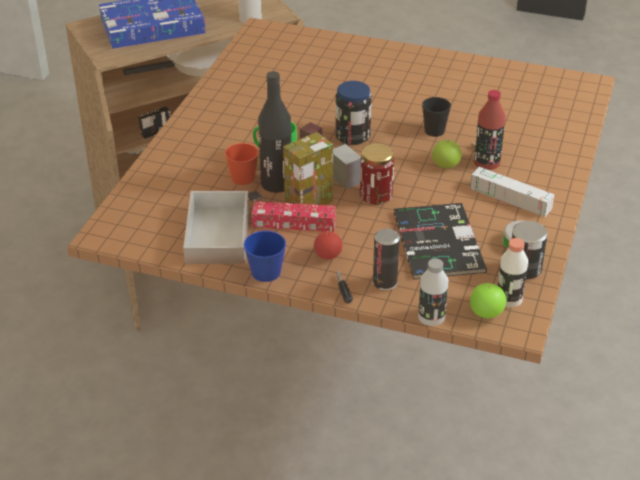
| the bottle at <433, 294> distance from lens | 231cm. |
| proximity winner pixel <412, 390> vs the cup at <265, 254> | The cup at <265, 254>. |
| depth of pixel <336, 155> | 270cm. |
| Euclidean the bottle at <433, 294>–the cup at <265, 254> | 41cm. |
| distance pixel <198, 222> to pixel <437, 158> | 60cm. |
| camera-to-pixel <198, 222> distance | 262cm. |
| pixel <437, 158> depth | 275cm. |
